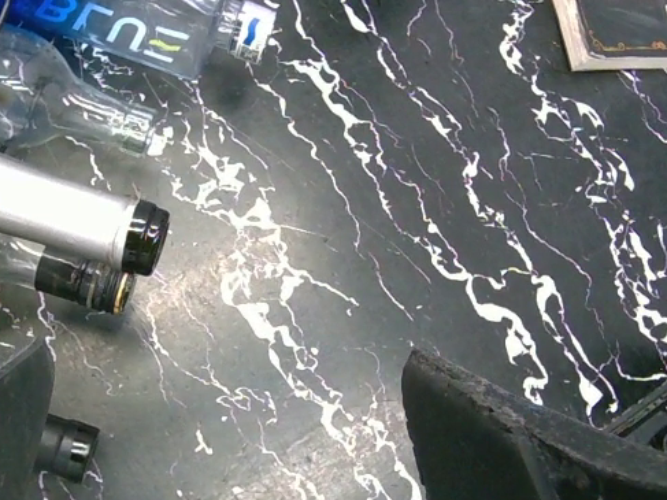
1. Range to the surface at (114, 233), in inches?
8.1 in from the camera.
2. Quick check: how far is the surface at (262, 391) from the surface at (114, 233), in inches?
It's about 7.4 in.
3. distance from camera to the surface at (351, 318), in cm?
I'd estimate 39.5 cm.
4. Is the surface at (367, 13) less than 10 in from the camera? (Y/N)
N.
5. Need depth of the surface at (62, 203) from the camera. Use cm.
The depth is 20.4 cm.
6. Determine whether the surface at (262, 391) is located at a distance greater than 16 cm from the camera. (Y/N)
Y.
